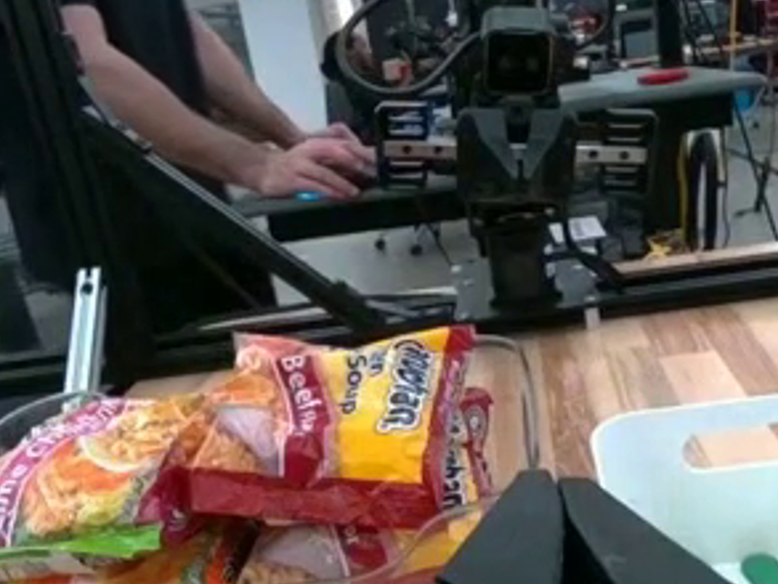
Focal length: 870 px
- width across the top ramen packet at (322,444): 10 centimeters
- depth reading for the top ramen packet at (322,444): 32 centimeters
